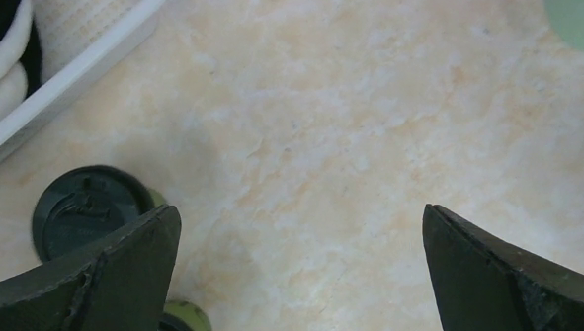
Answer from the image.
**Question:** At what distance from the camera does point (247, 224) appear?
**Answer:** 42 cm

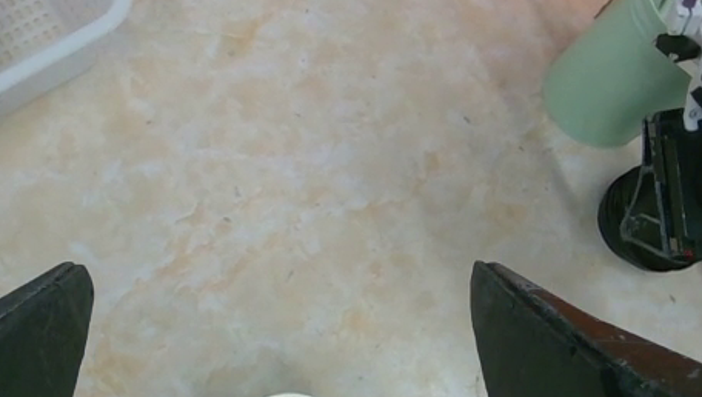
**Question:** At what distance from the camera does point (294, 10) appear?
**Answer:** 63 cm

